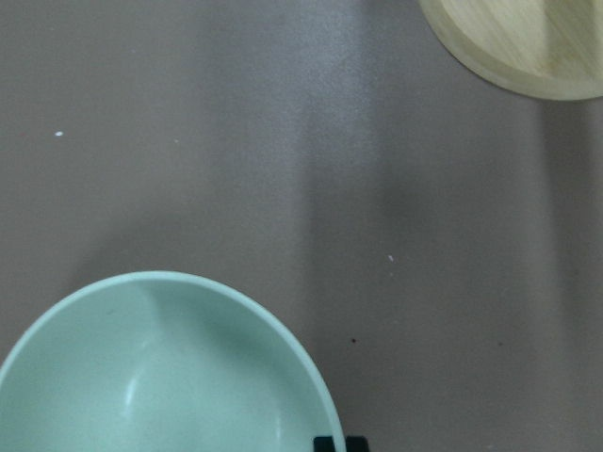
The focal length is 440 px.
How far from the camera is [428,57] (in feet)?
0.75

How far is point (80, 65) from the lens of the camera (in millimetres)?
231

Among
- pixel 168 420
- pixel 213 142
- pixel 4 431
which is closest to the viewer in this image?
pixel 4 431

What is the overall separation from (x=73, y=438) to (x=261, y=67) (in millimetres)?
196

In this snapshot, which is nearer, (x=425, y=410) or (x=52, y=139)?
(x=425, y=410)

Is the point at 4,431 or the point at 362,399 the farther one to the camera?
the point at 362,399

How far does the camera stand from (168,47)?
232 millimetres

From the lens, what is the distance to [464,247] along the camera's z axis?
21.3 centimetres

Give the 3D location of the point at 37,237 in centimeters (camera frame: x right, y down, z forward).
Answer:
(-13.4, 0.7, 21.9)

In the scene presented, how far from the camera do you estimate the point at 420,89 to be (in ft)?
0.74

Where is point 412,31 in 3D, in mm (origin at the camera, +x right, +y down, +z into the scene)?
(58, -102, 229)

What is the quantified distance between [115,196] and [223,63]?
8.9cm

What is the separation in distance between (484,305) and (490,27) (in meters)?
0.14

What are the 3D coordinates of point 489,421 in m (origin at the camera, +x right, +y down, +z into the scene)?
(0.087, 0.092, 0.202)

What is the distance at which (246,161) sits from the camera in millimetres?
222

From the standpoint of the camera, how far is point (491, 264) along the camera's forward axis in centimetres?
21.2

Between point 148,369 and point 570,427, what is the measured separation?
7.79 inches

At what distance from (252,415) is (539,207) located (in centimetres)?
17.0

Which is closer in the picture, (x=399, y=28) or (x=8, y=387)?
(x=8, y=387)

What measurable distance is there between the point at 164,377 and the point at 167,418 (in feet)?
0.06

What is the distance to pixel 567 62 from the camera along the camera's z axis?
0.706ft

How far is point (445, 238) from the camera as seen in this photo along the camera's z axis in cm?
21.4

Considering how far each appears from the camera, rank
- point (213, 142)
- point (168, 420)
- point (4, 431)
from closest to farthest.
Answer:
point (4, 431) < point (168, 420) < point (213, 142)
